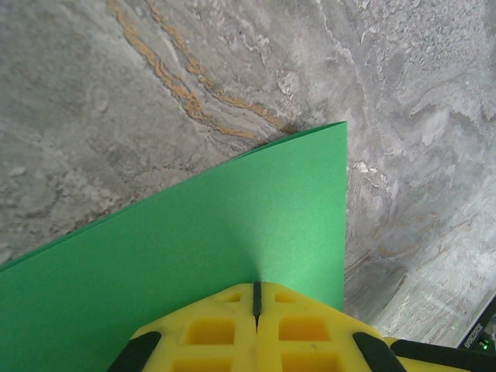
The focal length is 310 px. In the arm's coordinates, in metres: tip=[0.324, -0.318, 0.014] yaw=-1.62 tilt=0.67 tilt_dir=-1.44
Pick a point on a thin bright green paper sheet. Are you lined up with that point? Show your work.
Thin bright green paper sheet: at (260, 217)
Going straight down, the gripper lands at: (251, 297)
Error right in the picture ≈ 0.002 m
Error up in the picture ≈ 0.028 m
Picture right, in the arm's axes = (cos(yaw), sin(yaw)) = (cos(-1.62), sin(-1.62)) = (-0.049, -0.999)
Picture up, in the arm's axes = (-sin(yaw), cos(yaw)) = (0.999, -0.049)
Move = error right × picture right + error up × picture up = 0.002 × (-0.049, -0.999) + 0.028 × (0.999, -0.049) = (0.028, -0.003) m
Goal = tip + move = (0.324, -0.318) + (0.028, -0.003) = (0.352, -0.321) m
Distance to move = √(0.028² + (-0.003)²) = 0.028 m
Lined up (within 0.02 m)? 0.028 ≥ 0.02, so no
